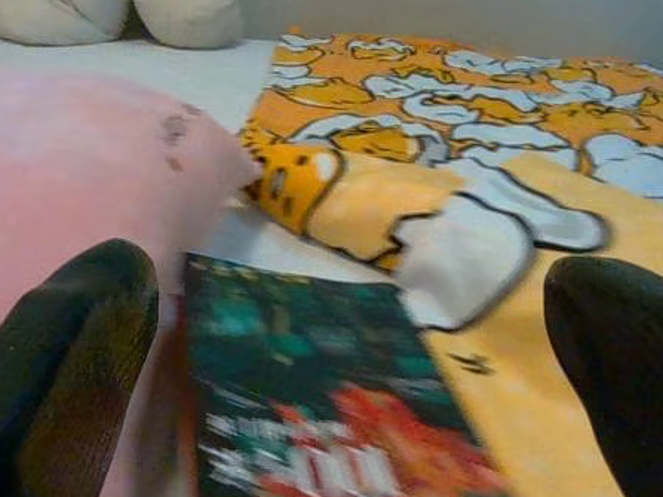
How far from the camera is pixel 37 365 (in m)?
0.064

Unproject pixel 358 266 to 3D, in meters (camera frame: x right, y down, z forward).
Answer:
(0.019, 0.013, 0.441)

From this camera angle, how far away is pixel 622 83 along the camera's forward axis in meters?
1.044

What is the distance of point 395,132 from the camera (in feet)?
2.348

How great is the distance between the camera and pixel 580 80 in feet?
3.407

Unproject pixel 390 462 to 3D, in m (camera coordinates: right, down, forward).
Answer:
(0.026, 0.093, 0.269)

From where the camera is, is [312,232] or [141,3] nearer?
[312,232]

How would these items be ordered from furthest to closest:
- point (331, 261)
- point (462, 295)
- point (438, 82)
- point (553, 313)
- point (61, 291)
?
point (438, 82), point (331, 261), point (462, 295), point (553, 313), point (61, 291)

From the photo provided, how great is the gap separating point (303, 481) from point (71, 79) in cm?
28.0

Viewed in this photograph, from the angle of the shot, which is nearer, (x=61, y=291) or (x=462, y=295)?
(x=61, y=291)

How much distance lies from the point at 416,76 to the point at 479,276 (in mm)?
687

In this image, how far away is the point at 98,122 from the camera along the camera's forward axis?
0.316 metres

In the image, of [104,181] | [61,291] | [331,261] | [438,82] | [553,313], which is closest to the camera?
[61,291]

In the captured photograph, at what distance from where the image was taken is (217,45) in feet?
3.668

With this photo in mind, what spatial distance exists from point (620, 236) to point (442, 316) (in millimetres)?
112

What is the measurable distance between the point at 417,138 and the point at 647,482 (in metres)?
0.644

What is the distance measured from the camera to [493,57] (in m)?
1.171

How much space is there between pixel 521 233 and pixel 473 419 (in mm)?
121

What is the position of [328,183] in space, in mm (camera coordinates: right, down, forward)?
(-3, -52, 475)

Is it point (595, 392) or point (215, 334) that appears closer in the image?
point (595, 392)

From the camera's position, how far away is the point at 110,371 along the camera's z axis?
8.1 centimetres

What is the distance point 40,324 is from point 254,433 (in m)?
0.202

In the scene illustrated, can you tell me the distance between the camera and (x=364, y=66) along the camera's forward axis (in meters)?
1.011
